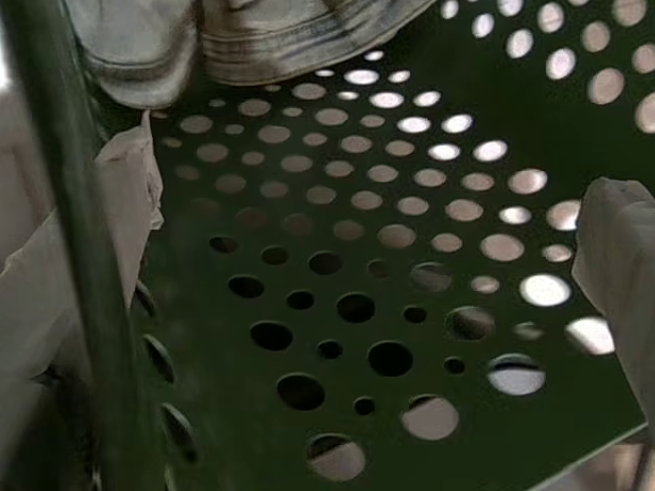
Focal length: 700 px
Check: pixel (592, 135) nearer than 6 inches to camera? No
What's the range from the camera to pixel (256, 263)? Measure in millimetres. 244 millimetres
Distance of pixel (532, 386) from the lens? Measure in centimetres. 21.7 centimetres
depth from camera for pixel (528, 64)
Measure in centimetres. 28.5 centimetres
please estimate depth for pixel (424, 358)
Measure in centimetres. 22.0 centimetres
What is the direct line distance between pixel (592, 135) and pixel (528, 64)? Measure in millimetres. 44 millimetres
